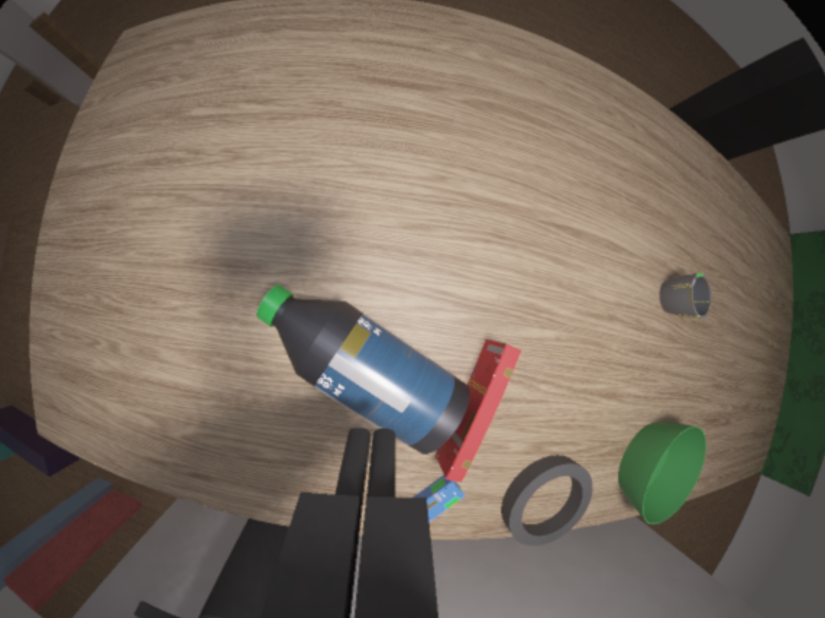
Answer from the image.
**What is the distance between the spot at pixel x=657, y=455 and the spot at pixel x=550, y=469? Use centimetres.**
13.2

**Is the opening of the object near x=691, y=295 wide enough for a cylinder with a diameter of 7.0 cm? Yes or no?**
No

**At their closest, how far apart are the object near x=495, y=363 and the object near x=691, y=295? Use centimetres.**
22.7

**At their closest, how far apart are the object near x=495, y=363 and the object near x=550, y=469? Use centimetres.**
7.8

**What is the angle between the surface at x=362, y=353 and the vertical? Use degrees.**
70

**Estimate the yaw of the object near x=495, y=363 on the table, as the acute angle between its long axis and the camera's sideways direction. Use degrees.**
68

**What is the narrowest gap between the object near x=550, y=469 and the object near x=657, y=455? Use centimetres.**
5.5

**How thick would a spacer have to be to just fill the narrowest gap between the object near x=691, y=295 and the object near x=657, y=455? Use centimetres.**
12.2

